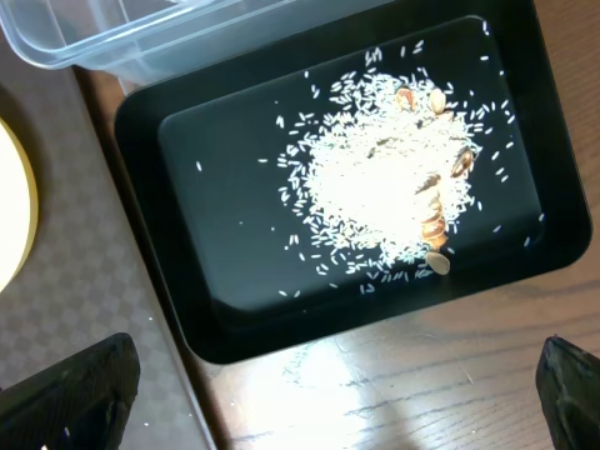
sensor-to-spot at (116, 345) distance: 92 millimetres.
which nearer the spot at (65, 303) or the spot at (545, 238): The spot at (545, 238).
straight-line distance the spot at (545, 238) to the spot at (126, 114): 299 millimetres.
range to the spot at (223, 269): 309 millimetres.
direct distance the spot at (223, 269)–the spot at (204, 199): 54 millimetres.
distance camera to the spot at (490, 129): 276 millimetres.
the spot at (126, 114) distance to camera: 272 millimetres.
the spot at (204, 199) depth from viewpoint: 305 millimetres.
